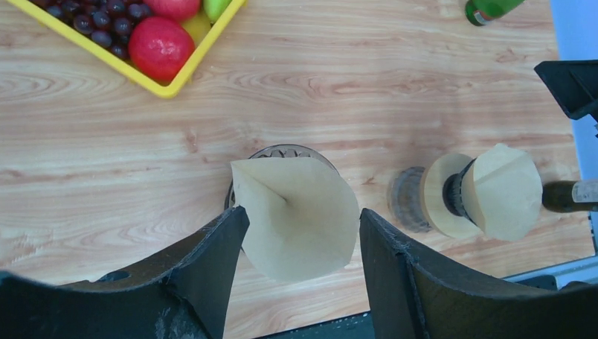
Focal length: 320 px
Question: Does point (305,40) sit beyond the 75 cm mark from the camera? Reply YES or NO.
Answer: NO.

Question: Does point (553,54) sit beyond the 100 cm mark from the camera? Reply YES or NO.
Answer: NO.

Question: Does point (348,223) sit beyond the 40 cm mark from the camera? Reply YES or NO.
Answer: NO.

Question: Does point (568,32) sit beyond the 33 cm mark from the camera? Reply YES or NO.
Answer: YES.

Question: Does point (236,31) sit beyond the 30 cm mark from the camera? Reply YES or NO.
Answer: YES.

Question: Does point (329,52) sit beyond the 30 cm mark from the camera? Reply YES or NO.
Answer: YES.

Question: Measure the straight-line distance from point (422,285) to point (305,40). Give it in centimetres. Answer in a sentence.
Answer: They're about 51.4 cm apart.

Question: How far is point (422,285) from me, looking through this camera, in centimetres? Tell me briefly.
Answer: Around 7.1 cm.

